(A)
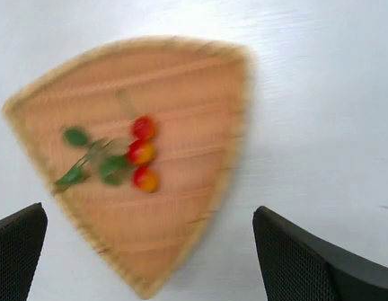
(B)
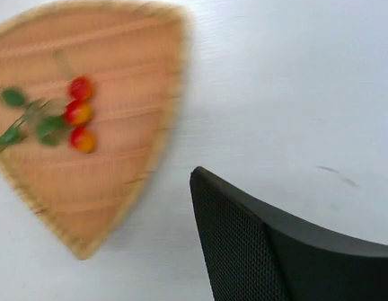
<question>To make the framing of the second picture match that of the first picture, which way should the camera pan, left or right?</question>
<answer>left</answer>
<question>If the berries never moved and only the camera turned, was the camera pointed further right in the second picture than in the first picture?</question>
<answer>yes</answer>
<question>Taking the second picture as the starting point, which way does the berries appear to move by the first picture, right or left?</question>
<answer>right</answer>
